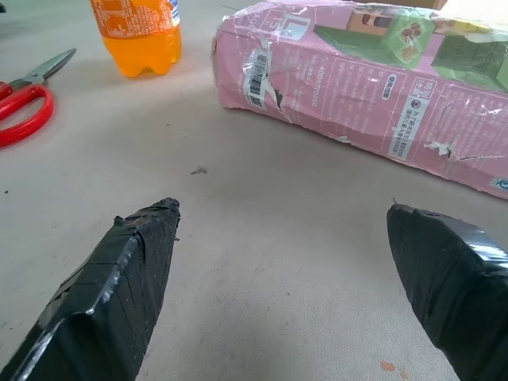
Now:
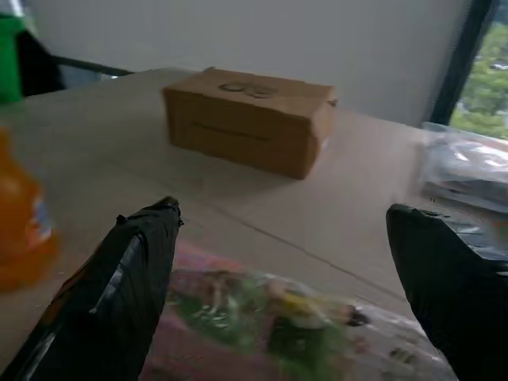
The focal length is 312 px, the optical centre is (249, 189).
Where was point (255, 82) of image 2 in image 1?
out of view
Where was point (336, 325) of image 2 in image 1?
out of view
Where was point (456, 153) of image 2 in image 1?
out of view
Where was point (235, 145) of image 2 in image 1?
out of view
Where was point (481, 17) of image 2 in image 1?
out of view
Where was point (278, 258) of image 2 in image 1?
hidden
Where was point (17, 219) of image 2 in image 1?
out of view
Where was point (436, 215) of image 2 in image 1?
on the gripper
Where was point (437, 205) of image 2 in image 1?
out of view
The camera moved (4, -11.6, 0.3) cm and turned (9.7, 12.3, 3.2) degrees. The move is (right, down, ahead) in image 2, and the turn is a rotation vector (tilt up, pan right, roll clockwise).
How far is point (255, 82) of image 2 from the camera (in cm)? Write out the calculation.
In image 1: out of view, so can't triangulate
Estimated depth ≈ 43.1 cm
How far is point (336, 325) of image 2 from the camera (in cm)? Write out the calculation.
In image 1: out of view, so can't triangulate
Estimated depth ≈ 16.1 cm
